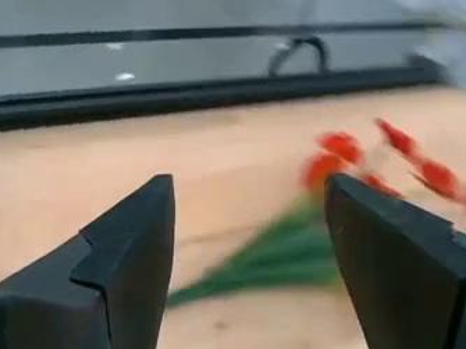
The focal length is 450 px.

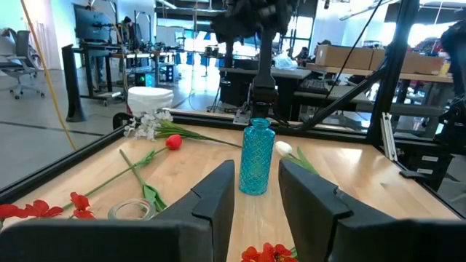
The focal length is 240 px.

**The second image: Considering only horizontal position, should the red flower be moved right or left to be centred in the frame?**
Right

